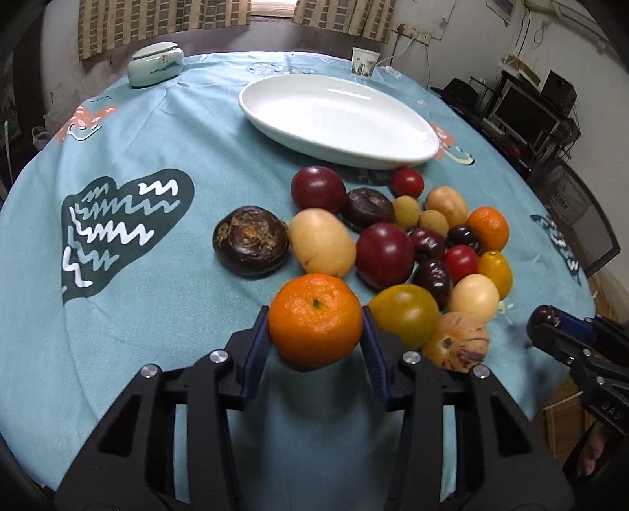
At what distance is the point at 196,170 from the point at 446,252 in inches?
8.74

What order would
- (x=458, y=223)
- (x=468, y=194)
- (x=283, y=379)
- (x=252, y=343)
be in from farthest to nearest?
(x=468, y=194) → (x=458, y=223) → (x=283, y=379) → (x=252, y=343)

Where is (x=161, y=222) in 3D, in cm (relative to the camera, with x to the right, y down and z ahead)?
(-11.2, -2.0, 15.1)

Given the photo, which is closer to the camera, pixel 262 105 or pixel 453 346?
pixel 453 346

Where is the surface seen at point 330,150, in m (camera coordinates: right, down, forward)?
(0.013, -0.083, 0.189)

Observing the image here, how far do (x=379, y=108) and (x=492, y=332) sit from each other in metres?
0.348

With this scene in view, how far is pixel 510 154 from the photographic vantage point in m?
0.752

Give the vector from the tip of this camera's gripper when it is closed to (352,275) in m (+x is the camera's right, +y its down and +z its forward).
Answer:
(0.025, -0.018, 0.023)

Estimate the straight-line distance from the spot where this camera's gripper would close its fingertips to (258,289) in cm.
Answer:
3.5

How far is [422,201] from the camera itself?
0.223 metres

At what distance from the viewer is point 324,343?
94 mm

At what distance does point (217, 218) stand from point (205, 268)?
41mm

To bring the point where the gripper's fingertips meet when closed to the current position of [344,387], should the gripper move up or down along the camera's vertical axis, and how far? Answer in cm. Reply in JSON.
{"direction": "down", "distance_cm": 3.7}

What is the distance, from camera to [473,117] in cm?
88.6

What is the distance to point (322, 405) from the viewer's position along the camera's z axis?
0.104 m

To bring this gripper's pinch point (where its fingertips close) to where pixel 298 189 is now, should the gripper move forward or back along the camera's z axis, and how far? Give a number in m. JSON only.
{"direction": "forward", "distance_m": 0.026}

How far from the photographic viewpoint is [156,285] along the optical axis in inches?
4.89

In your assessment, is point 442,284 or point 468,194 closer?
point 442,284

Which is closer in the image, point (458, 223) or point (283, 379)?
point (283, 379)

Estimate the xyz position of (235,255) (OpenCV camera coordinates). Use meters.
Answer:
(-0.044, 0.003, 0.131)

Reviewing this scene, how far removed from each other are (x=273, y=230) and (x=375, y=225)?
62 millimetres

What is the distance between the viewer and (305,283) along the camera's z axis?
108 mm

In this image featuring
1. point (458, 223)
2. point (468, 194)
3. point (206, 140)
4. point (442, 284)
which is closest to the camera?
point (442, 284)

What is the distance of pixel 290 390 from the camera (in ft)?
0.350

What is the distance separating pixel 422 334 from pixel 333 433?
69 millimetres

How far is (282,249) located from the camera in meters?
0.139

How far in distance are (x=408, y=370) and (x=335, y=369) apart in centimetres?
5.6
